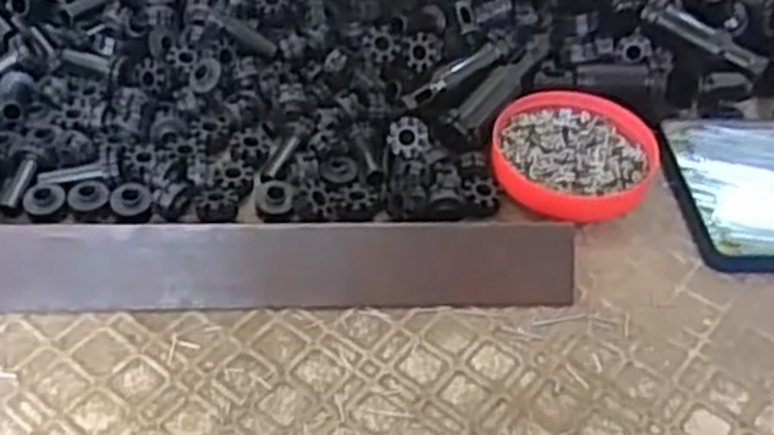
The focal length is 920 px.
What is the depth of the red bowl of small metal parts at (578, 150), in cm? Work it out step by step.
Endpoints: (489, 156), (659, 156)
Physical span ≈ 8.3 cm
Span in pixels = 659 - 489 = 170 px
Distance = focal length × physical span / span in pixels = 920 × 8.3 / 170 = 44.9 cm
